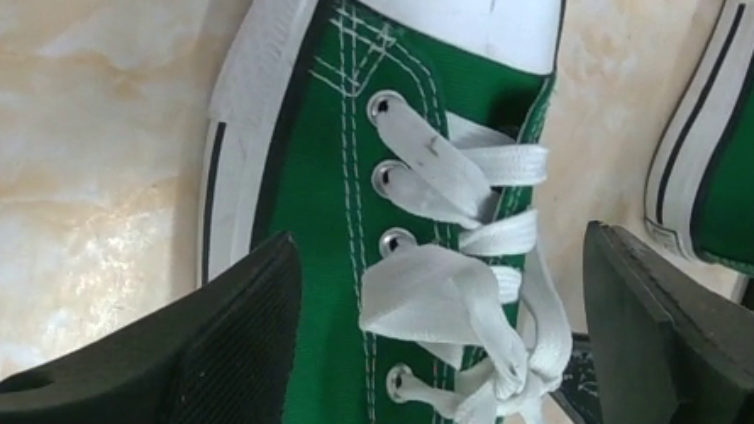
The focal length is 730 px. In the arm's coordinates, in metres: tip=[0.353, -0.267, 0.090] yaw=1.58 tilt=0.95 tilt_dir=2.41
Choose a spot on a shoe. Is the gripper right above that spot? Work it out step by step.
Shoe: at (377, 156)
Where the gripper would land: (340, 203)
Offset right in the picture ≈ 0.008 m
Offset up in the picture ≈ 0.011 m
Picture right, in the arm's axes = (cos(yaw), sin(yaw)) = (cos(1.58), sin(1.58)) = (-0.009, 1.000)
Picture up, in the arm's axes = (-sin(yaw), cos(yaw)) = (-1.000, -0.009)
Move = offset right × picture right + offset up × picture up = 0.008 × (-0.009, 1.000) + 0.011 × (-1.000, -0.009) = (-0.011, 0.008) m
New position = tip + move = (0.353, -0.267) + (-0.011, 0.008) = (0.342, -0.259) m
Length of the move = √((-0.011)² + 0.008²) = 0.014 m
Lined up (within 0.02 m)? 0.014 < 0.02, so yes
